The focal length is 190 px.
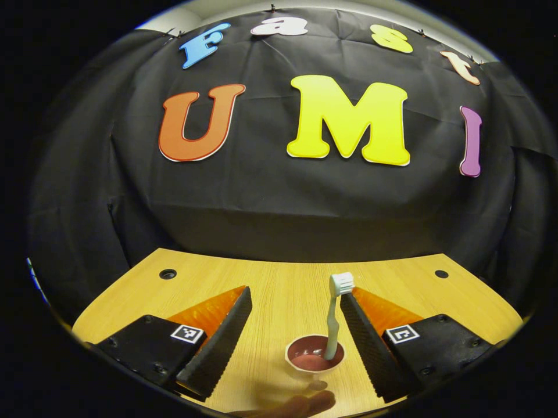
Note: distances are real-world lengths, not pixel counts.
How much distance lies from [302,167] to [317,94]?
23.9 cm

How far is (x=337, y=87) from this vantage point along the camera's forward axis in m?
0.394

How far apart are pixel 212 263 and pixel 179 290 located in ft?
0.476

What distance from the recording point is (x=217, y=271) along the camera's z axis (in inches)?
17.58

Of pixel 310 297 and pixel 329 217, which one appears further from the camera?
pixel 329 217

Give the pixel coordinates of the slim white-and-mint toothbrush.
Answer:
[332,332]

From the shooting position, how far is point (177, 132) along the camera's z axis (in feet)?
1.466

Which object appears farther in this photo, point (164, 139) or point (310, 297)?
point (164, 139)

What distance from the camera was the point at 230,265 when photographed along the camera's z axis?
1.588ft

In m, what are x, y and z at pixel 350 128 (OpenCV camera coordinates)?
(0.180, -0.244, 0.418)

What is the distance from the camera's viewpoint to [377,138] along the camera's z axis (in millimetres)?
413

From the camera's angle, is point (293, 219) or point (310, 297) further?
point (293, 219)

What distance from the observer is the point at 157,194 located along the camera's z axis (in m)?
0.486

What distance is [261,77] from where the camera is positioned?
0.407 meters

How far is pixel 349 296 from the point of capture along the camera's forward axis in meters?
0.116

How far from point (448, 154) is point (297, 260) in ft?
2.005

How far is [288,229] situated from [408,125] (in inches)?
19.49

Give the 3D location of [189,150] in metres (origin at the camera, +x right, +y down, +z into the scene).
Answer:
(-0.256, -0.185, 0.457)
